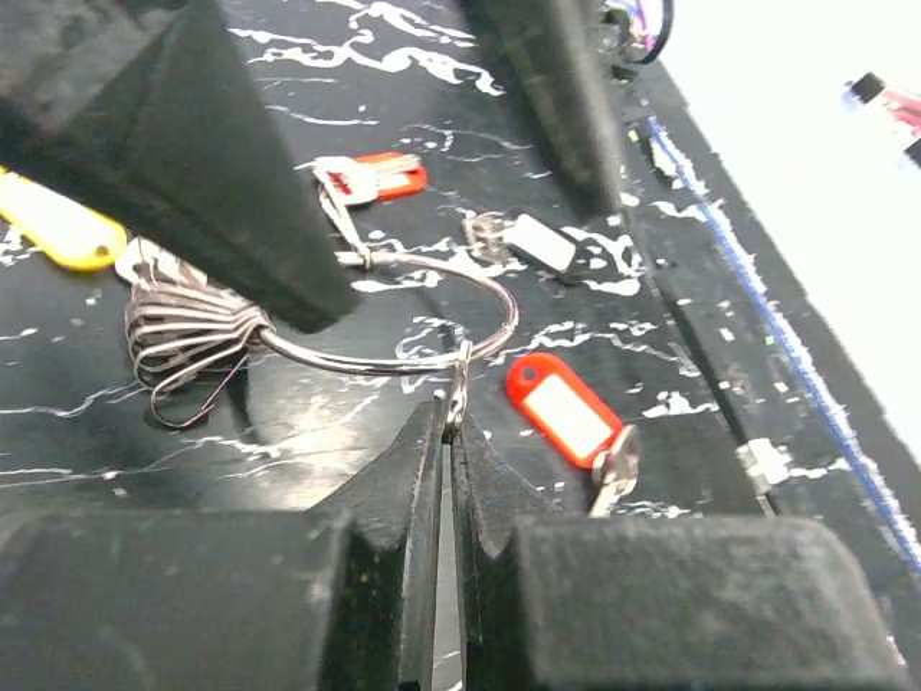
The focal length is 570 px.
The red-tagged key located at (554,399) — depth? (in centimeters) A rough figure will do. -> The red-tagged key located at (554,399) sits about 20 cm away.
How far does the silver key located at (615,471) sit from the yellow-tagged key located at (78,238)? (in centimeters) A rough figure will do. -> ~19 cm
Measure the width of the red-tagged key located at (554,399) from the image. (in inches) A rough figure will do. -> Probably around 1 in.
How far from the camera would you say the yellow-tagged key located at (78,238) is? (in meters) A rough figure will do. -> It's roughly 0.17 m from the lens.
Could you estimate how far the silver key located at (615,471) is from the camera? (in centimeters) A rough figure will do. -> That's 20 cm.
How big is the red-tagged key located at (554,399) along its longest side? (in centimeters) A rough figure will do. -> Somewhere around 4 cm.
